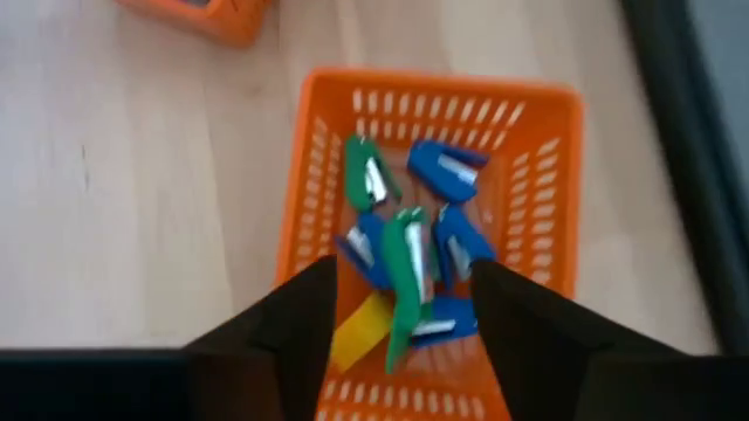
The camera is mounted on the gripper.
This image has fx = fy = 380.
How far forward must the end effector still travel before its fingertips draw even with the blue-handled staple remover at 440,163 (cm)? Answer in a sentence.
The approach depth from the fingertips to the blue-handled staple remover at 440,163 is about 8.7cm.
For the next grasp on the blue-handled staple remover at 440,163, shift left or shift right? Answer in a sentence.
To line up with the blue-handled staple remover at 440,163, the gripper must shift right.
